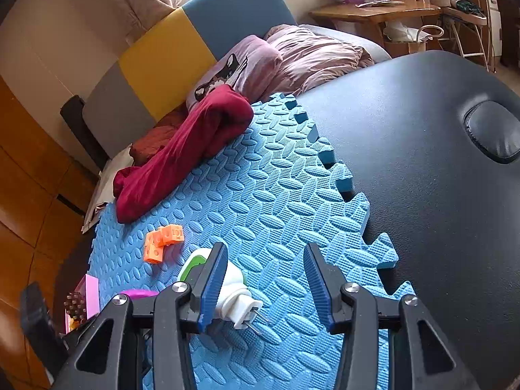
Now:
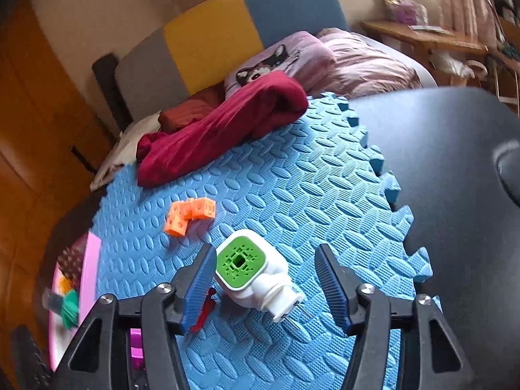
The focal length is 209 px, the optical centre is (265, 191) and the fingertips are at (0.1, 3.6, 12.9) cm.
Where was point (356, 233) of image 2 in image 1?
[310, 231]
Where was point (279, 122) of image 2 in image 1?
[229, 136]
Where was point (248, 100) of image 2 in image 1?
[194, 123]
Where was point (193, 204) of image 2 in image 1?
[163, 232]
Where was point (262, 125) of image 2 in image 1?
[213, 143]
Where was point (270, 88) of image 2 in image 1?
[210, 107]
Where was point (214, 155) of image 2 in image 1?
[177, 181]
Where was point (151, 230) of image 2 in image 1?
[136, 262]
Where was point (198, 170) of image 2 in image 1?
[166, 198]
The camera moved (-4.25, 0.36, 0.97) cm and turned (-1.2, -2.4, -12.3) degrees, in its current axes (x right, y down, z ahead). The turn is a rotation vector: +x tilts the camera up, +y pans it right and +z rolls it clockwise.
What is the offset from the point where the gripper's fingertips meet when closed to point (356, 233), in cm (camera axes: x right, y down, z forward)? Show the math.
Match in image 1: (310, 231)
Lens distortion: too large to triangulate
Depth ≈ 17.2 cm
Right of the camera ≈ 8.2 cm
Down from the camera ≈ 3.8 cm
From the fingertips = (right, down, depth) − fingertips = (8.2, 3.8, 17.2) − (0.1, 3.6, 12.9) = (8.1, 0.2, 4.3) cm
Would the fingertips close on that exact spot? no
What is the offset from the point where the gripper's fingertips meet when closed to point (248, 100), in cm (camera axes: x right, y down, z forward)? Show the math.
Match in image 1: (194, 123)
Lens distortion: too large to triangulate
Depth ≈ 26.0 cm
Right of the camera ≈ -2.2 cm
Down from the camera ≈ -12.2 cm
From the fingertips = (right, down, depth) − fingertips = (-2.2, -12.2, 26.0) − (0.1, 3.6, 12.9) = (-2.3, -15.8, 13.1) cm
Would the fingertips close on that exact spot? no
